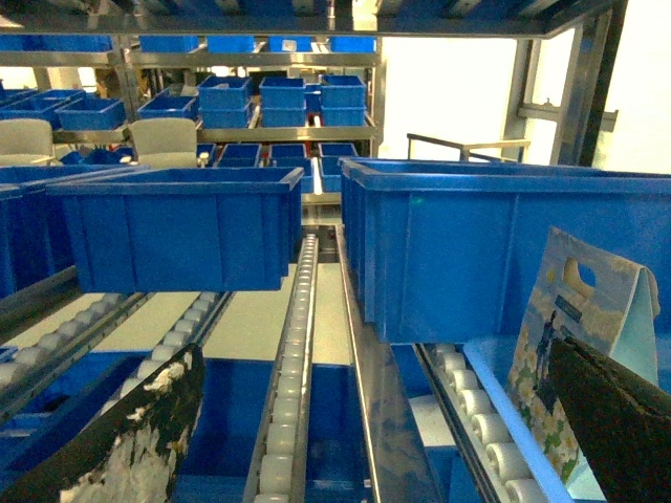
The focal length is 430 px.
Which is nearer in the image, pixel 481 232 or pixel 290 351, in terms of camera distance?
pixel 481 232

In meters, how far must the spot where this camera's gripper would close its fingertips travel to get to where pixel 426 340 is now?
0.341

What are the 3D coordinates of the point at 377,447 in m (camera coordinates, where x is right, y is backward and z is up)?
(0.022, -0.284, -0.126)

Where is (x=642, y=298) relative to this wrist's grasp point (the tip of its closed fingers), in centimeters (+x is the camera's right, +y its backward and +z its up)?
(15.1, -12.6, 0.3)

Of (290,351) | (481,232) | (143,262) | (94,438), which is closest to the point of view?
(94,438)

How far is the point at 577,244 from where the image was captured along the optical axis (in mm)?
285

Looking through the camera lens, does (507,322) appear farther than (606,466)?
Yes

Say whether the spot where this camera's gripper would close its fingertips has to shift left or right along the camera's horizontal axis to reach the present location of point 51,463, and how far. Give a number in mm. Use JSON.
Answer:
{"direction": "left", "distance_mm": 54}

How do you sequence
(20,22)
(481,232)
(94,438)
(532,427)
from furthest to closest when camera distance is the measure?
(20,22)
(481,232)
(532,427)
(94,438)

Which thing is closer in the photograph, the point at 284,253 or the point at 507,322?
the point at 507,322

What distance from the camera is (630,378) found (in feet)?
0.260

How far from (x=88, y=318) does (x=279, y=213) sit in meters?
0.298

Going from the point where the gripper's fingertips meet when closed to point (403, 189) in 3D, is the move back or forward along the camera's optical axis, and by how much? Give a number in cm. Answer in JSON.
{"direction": "forward", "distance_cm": 27.1}

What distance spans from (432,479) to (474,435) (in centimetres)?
9.7

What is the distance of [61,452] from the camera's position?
2.64 inches

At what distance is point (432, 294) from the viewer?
1.354ft

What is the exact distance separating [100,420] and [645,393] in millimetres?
97

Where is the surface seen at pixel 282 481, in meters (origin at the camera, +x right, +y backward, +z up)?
(-0.044, -0.295, -0.155)

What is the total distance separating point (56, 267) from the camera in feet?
2.221

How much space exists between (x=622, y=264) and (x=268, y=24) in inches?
33.74

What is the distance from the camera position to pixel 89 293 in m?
0.652

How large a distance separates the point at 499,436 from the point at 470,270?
150 millimetres

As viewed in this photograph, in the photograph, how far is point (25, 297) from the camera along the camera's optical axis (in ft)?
1.920

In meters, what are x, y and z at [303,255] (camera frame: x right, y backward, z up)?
(-0.087, -0.872, 0.012)

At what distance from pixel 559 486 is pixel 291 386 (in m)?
0.241

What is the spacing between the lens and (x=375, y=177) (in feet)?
1.221

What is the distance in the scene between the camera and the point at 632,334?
9.13 inches
